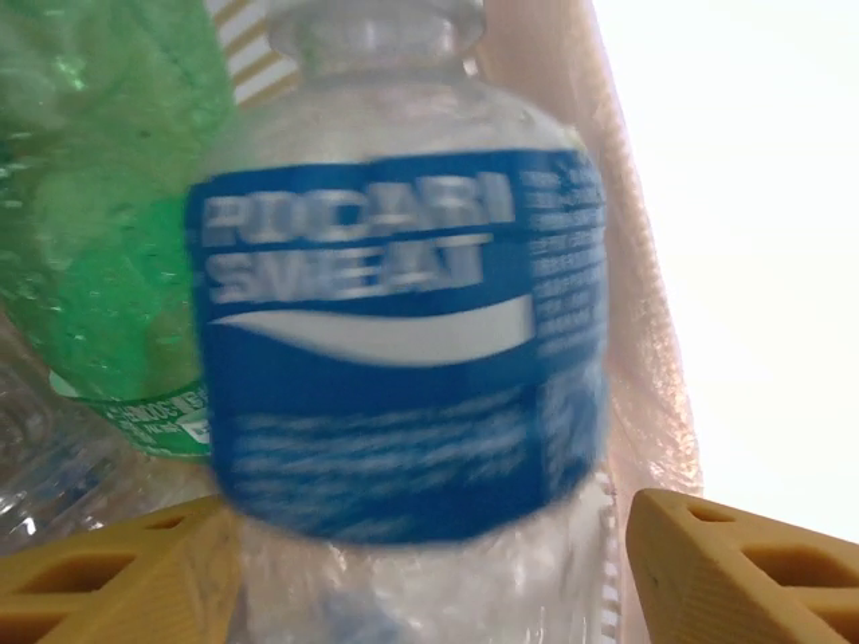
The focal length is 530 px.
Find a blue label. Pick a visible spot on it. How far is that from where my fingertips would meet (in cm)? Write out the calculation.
Where the fingertips would meet: at (434, 519), depth ≈ 9.3 cm
Blue label: at (400, 311), depth ≈ 7.3 cm
Forward = object depth − fingertip depth = 7.3 − 9.3 = -2.0 cm
Right of the fingertips ≈ -0.5 cm
Down from the fingertips ≈ -3.6 cm
Straight-line distance = √(forward² + right² + down²) = √((-2.0)² + (-0.5)² + (-3.6)²) = 4.1 cm
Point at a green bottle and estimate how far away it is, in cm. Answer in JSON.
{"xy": [94, 295], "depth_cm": 10.4}
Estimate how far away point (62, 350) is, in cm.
10.7
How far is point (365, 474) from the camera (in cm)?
7.6
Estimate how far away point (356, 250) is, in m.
0.072
